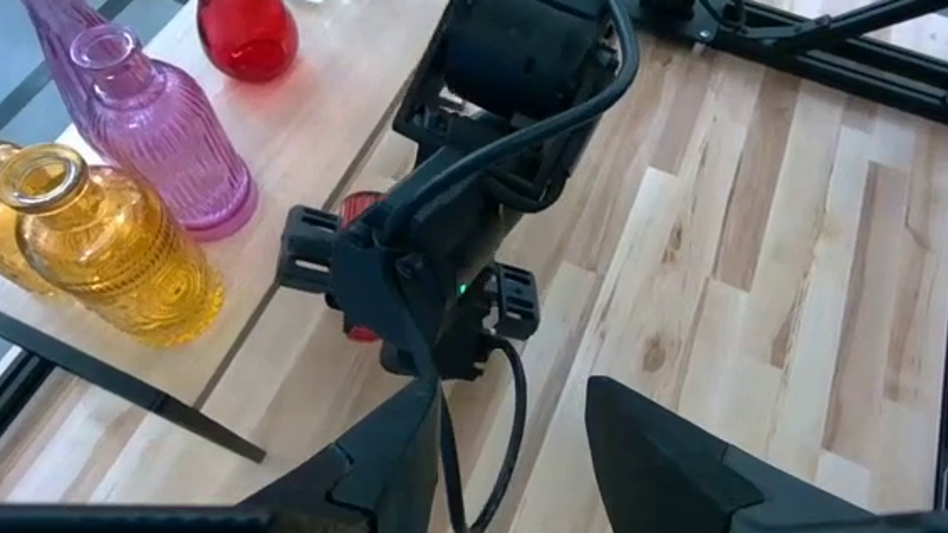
### With focus locked on the yellow vase at (104, 243), does the red vase at (250, 41) sit behind the focus or in front of the focus?
Behind the focus

### On which side should I place a label so it sits over the yellow vase at (104, 243), right or left?
Left

### Using a camera frame where z increases straight out from the lens, is the z value of the red vase at (250, 41) larger than that of the yellow vase at (104, 243)?
Yes

### Suppose the picture is drawn on a screen starting at its top row. Which shows up first, the red vase at (250, 41) or the yellow vase at (104, 243)?
The red vase

